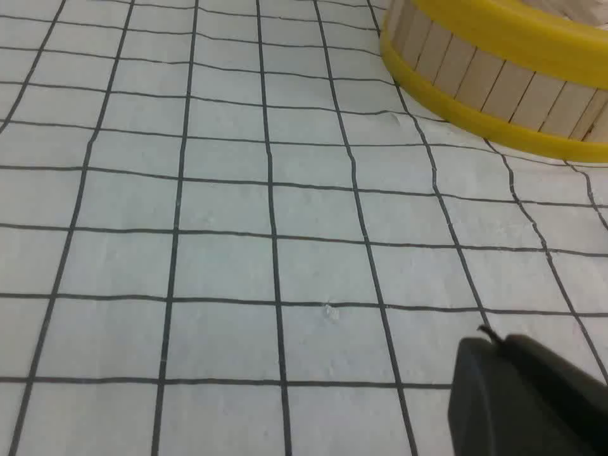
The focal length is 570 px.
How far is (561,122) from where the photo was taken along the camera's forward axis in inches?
13.94

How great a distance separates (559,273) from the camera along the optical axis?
29.4 centimetres

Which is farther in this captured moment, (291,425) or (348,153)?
(348,153)

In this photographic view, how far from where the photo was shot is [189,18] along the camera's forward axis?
418 millimetres

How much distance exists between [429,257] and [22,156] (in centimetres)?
21.1

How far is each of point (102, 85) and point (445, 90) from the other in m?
0.214

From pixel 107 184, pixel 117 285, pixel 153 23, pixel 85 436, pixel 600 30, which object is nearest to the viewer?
pixel 85 436

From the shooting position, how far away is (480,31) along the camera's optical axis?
34.2cm

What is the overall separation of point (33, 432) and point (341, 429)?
109 mm

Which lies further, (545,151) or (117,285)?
(545,151)

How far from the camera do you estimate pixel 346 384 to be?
0.743ft

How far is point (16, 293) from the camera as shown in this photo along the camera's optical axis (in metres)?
0.227

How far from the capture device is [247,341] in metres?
0.232

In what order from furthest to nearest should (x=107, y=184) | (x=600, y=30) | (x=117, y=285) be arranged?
(x=600, y=30)
(x=107, y=184)
(x=117, y=285)

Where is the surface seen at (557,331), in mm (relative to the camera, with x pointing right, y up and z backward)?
(114, -47, -266)

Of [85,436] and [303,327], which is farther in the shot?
[303,327]

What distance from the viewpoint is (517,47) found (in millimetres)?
336

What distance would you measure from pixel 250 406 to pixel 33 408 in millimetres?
77

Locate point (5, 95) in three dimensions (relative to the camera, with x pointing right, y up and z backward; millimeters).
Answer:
(-169, 75, -317)

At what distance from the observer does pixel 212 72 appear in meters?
0.372

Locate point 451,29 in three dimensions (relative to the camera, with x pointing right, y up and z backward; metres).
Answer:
(0.089, 0.120, -0.353)

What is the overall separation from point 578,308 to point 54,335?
0.235 metres

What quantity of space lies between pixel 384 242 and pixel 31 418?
0.573 ft
